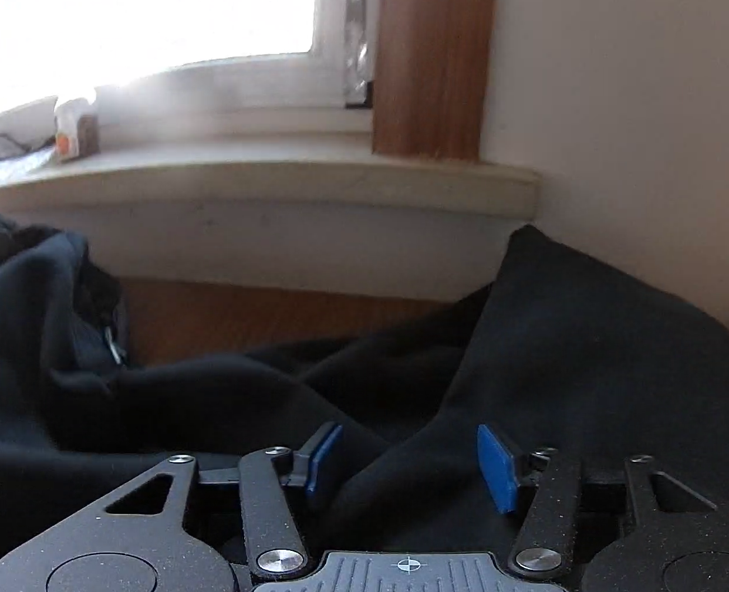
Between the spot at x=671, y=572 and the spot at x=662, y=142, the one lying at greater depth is the spot at x=662, y=142.
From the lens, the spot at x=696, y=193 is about 22.9 centimetres away.
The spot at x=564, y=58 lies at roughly 21.5 centimetres from the camera.
